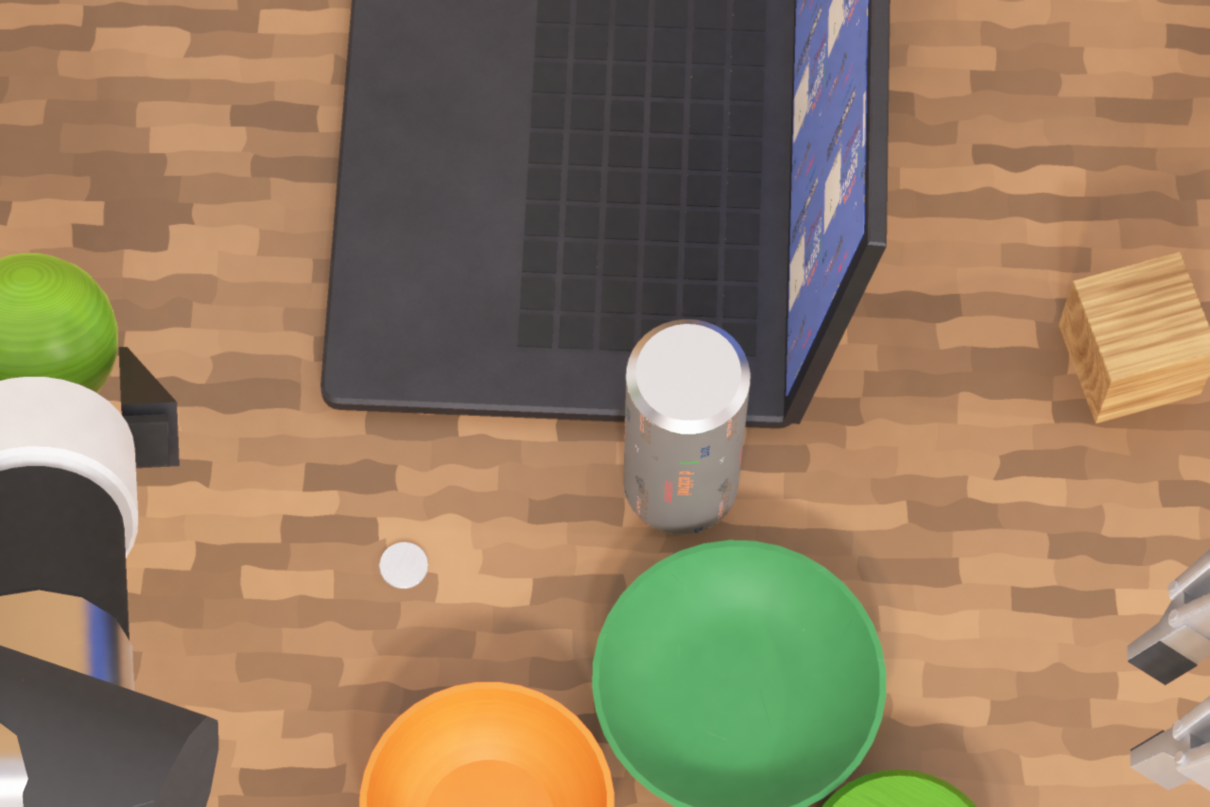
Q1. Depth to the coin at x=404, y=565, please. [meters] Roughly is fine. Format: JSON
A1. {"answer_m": 1.6}

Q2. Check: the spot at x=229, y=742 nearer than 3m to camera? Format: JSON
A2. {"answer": true}

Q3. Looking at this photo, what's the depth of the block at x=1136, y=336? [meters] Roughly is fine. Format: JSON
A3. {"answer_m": 1.6}

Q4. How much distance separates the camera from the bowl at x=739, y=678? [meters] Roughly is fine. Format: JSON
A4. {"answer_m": 1.6}

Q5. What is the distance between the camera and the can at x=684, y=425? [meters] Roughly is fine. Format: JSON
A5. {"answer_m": 1.5}

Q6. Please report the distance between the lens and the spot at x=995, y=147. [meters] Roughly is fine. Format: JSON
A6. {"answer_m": 1.7}

